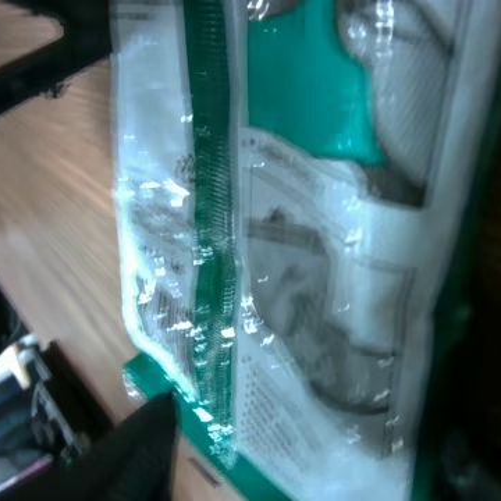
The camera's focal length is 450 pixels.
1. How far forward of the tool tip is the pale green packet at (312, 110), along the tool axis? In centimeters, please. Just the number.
1.2
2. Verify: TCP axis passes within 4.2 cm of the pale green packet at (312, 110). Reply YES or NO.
NO
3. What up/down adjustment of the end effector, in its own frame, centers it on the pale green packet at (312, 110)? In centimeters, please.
up 6.0
